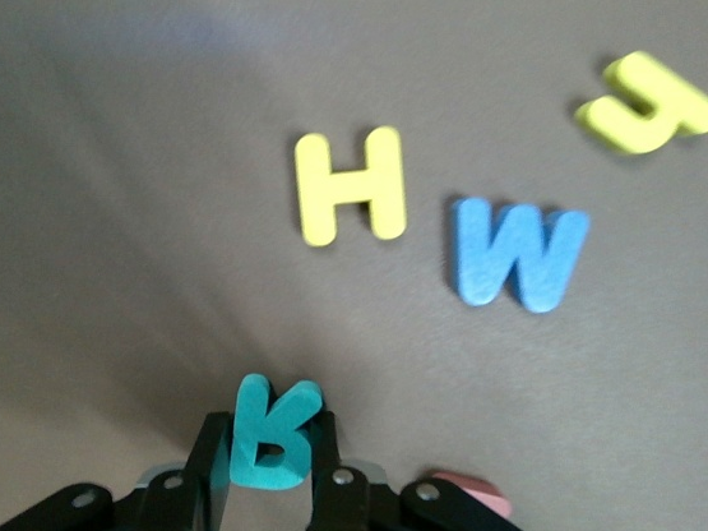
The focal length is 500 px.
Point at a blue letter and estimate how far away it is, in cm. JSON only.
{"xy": [542, 254], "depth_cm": 14.6}
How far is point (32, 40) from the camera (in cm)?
14.3
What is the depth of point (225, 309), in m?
0.15
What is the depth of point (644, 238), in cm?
15.3
